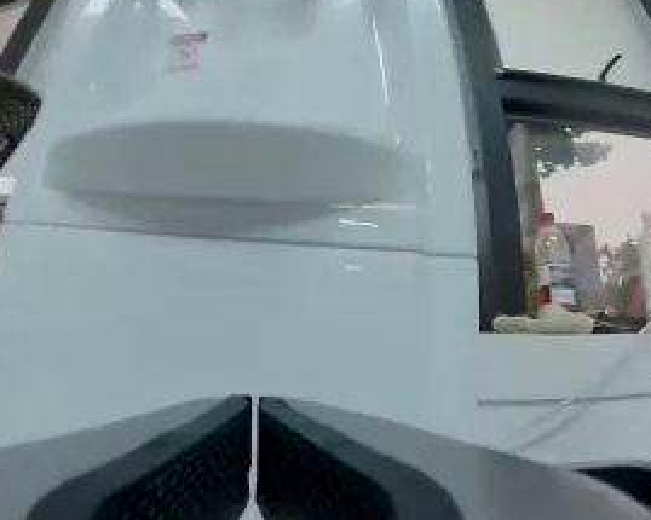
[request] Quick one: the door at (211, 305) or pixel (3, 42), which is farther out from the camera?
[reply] Pixel (3, 42).
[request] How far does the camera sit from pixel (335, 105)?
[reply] 0.234 m.
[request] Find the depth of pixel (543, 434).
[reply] 0.460 m.
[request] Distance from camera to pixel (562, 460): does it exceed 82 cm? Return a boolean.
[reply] False
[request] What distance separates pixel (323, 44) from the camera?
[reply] 0.250 m.
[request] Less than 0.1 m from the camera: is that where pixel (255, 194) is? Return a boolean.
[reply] False
